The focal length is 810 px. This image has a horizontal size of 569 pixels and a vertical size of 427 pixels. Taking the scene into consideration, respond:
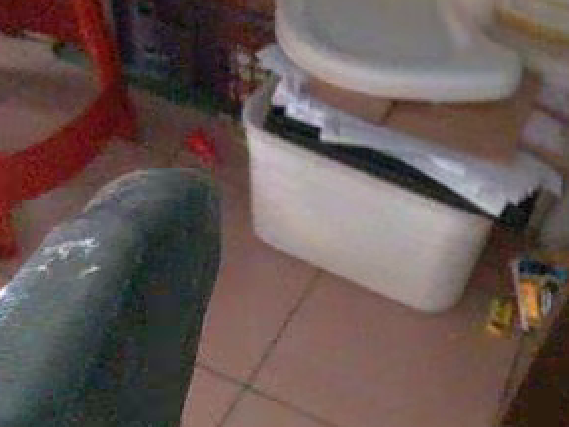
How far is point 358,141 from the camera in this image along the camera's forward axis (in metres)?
0.848

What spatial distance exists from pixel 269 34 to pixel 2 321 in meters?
1.068

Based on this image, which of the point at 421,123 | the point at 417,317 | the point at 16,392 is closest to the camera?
the point at 16,392

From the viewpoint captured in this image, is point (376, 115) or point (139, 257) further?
point (376, 115)

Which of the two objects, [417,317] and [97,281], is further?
[417,317]

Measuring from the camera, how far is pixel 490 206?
0.810 m

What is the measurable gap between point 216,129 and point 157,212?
3.704 ft

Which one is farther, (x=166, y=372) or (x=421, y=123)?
(x=421, y=123)

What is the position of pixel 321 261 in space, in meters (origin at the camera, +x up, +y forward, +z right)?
(-0.061, 1.030, 0.049)

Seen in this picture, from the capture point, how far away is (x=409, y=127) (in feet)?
2.757

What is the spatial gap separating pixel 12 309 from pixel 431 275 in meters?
0.886

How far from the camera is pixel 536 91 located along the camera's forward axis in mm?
884

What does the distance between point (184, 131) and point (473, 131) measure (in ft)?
1.662

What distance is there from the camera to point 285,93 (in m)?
0.885

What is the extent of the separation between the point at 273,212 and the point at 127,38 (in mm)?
412

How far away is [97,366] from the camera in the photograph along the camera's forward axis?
6.8 centimetres

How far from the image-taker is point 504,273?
1025mm

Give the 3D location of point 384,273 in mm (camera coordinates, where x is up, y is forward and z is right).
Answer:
(-73, 977, 124)

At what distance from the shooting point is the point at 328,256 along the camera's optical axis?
3.320ft

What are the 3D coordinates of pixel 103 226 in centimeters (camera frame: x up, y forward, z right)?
(-0.1, 8.1, -1.7)

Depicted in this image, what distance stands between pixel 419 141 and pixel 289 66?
18.0 cm

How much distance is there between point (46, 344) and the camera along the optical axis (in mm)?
67

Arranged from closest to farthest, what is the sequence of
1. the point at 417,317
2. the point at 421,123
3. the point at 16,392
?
the point at 16,392, the point at 421,123, the point at 417,317
